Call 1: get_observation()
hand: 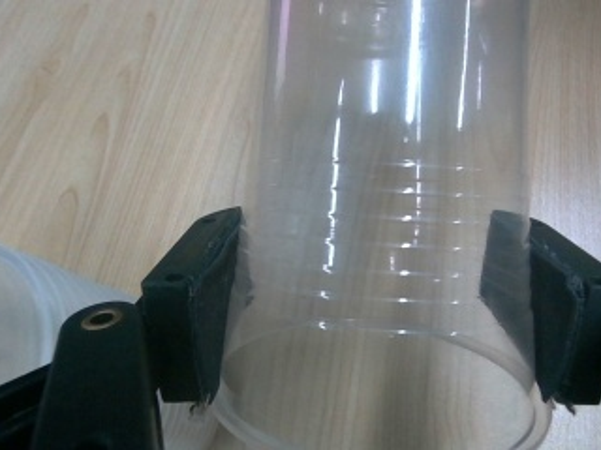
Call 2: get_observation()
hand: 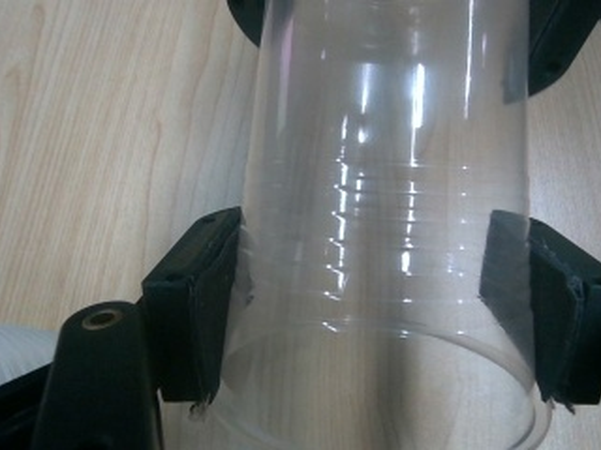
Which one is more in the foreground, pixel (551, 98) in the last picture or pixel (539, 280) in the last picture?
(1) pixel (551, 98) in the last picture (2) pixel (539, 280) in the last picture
(2) pixel (539, 280) in the last picture
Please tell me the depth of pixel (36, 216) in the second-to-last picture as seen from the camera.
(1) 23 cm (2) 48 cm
(1) 23 cm
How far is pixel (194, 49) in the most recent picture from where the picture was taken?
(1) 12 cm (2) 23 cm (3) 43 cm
(2) 23 cm
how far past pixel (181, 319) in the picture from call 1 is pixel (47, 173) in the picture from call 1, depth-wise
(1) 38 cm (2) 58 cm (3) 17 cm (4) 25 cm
(3) 17 cm
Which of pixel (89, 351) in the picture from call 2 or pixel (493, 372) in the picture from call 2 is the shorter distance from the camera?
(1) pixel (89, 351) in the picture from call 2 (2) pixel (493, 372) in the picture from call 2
(1) pixel (89, 351) in the picture from call 2
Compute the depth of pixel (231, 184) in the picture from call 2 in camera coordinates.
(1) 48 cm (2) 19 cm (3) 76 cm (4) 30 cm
(2) 19 cm
